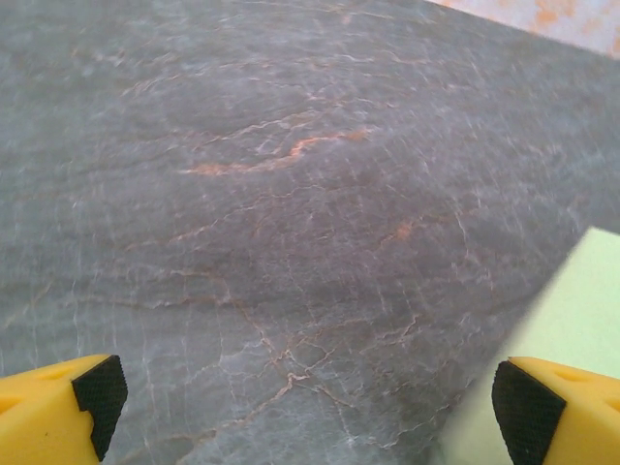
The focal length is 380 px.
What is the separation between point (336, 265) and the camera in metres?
0.289

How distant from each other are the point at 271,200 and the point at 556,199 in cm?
30.7

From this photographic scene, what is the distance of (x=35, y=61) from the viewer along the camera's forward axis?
288 millimetres

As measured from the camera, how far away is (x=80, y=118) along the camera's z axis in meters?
0.279

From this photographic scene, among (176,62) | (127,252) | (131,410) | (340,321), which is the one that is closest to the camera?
(131,410)

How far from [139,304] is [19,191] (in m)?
0.109

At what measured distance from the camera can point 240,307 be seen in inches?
10.03

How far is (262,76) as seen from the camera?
1.146 feet

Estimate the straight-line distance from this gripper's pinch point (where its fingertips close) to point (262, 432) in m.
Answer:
0.160

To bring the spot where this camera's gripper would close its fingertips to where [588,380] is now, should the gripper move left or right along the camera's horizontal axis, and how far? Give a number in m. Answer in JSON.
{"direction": "right", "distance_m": 0.056}

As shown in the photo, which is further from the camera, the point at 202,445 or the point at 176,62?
the point at 176,62

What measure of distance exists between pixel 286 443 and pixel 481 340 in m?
0.171

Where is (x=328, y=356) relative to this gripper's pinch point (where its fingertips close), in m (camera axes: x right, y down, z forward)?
(0.015, 0.049, 0.164)

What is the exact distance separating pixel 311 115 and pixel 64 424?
31.3 cm

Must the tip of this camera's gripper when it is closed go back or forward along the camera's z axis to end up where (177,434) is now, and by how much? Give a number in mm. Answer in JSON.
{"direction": "forward", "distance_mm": 121}

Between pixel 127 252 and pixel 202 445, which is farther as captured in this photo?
pixel 127 252

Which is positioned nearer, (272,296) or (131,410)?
(131,410)

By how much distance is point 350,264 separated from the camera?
0.292m

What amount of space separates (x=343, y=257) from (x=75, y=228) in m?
0.186

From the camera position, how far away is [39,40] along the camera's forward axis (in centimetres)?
29.8

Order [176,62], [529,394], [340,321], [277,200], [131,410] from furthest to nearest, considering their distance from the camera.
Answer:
1. [176,62]
2. [277,200]
3. [340,321]
4. [131,410]
5. [529,394]

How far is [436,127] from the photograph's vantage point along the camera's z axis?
0.389 meters

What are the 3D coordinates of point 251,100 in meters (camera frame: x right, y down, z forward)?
(-0.047, -0.117, 0.333)

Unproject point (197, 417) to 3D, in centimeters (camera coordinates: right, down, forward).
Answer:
(-6.3, 10.7, 22.0)

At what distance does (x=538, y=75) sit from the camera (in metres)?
0.492

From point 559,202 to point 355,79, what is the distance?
0.249m

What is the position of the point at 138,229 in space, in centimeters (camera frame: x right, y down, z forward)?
(-11.3, -0.3, 25.7)
